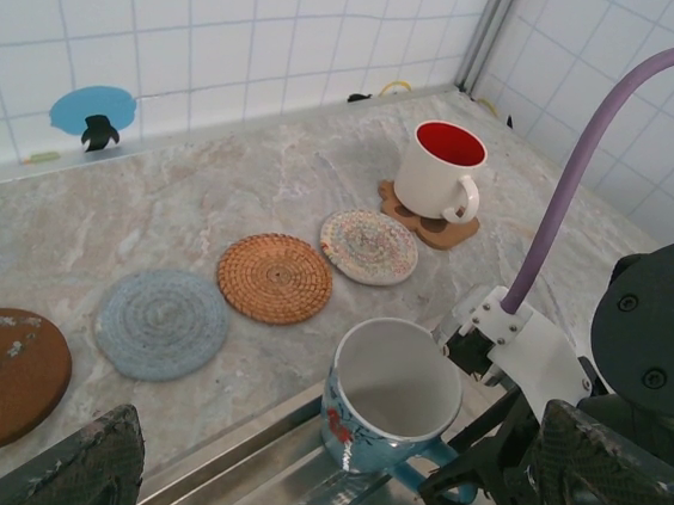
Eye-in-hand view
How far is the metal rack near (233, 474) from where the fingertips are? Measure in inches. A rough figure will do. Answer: Estimated at 10 in.
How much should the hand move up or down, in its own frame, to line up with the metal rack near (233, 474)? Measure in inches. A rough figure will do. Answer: You'd move 8 in down.
